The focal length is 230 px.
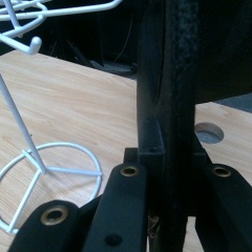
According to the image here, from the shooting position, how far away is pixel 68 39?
1499 mm

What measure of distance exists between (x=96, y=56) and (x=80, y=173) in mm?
1439

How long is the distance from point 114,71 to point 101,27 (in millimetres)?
309

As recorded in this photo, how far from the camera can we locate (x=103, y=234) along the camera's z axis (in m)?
0.051

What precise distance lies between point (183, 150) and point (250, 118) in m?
0.373

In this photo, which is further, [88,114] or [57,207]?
[88,114]

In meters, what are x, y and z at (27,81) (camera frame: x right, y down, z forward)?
(-0.209, -0.096, 0.500)

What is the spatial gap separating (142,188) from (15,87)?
48.7cm

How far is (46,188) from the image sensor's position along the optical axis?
0.294 meters

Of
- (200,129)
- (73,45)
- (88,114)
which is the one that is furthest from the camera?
(73,45)

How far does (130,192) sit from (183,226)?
2.1cm

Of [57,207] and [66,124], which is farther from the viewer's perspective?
[66,124]

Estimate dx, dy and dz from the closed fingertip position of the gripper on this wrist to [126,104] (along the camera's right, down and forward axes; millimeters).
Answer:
(-14, -46, 311)

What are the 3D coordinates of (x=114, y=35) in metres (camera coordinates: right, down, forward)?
(-0.071, -0.607, 1.529)

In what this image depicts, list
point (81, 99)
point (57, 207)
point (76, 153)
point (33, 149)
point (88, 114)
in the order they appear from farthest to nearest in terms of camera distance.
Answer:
point (81, 99), point (88, 114), point (76, 153), point (33, 149), point (57, 207)

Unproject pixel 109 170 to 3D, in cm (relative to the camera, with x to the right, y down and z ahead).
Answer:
(-2.1, 6.0, 30.9)

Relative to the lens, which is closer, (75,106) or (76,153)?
(76,153)

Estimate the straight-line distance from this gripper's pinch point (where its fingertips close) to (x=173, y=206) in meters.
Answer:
0.048

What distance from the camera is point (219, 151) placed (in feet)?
1.067

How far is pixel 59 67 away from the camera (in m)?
0.542

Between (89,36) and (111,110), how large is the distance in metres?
1.278

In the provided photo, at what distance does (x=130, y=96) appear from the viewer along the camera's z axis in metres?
0.444

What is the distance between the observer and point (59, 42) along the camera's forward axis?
145.7 centimetres

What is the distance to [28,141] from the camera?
236mm

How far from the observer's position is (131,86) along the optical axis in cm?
46.7

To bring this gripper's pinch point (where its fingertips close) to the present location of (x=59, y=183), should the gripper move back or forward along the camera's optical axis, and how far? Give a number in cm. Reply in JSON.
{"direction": "forward", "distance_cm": 18.7}

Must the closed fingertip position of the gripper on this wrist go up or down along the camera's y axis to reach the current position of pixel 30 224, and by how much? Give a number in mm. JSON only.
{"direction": "down", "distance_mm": 18}
